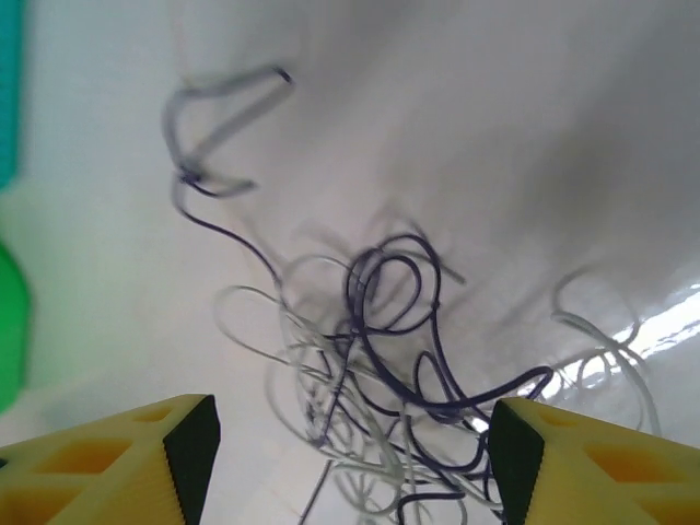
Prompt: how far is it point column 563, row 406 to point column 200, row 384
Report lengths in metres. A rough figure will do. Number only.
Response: 0.18

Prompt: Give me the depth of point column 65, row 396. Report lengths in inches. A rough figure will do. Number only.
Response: 14

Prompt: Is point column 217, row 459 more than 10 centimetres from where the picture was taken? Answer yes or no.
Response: Yes.

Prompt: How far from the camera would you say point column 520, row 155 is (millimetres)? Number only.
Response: 113

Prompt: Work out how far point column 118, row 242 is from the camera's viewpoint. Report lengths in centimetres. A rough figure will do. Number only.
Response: 22

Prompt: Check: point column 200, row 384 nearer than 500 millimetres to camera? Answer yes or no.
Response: Yes.

